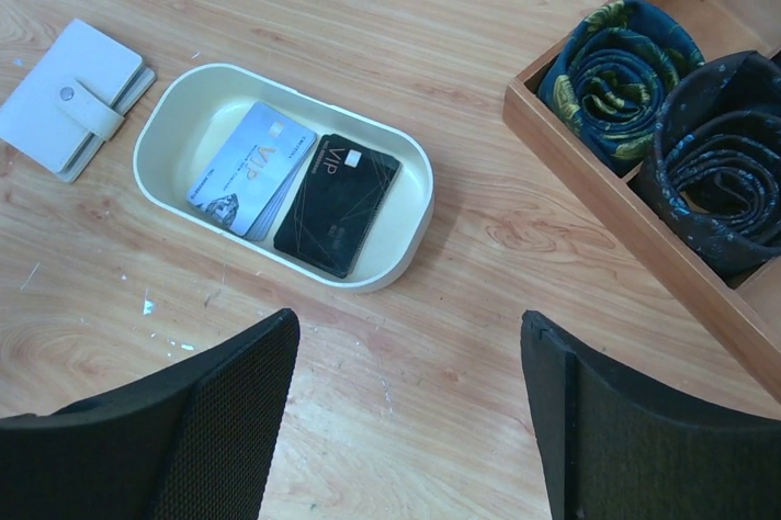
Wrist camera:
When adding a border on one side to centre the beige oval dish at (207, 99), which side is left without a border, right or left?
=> Right.
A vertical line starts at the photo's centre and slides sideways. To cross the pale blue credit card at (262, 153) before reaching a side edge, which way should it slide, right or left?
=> Left.
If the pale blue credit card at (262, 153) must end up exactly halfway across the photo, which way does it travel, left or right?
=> Right.
